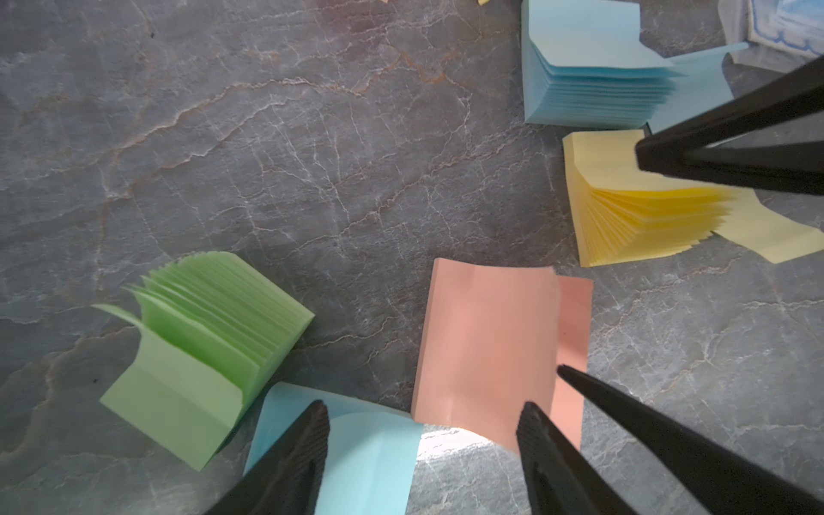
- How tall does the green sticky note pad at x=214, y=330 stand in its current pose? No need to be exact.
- 49 mm.
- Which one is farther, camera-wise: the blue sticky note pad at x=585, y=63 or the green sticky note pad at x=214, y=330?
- The blue sticky note pad.
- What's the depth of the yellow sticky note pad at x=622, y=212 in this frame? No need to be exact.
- 144 mm.
